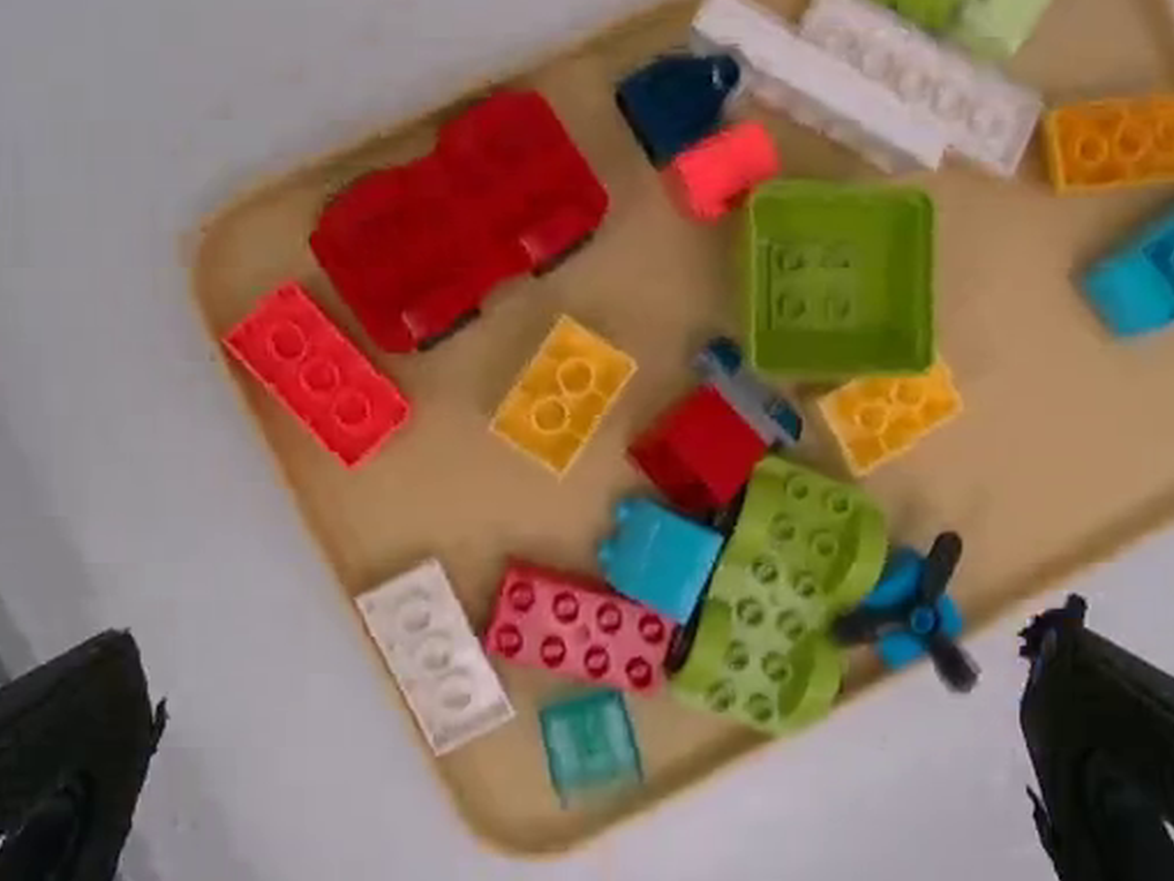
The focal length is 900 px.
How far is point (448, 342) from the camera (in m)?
0.331
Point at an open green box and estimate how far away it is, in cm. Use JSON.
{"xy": [836, 282], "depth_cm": 32.1}
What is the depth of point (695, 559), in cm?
31.1
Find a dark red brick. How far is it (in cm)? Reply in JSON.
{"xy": [577, 623], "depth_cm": 31.7}
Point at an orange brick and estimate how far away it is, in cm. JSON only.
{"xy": [1131, 141], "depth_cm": 33.4}
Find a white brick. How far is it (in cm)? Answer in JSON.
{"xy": [432, 658], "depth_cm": 31.9}
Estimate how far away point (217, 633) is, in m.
0.328
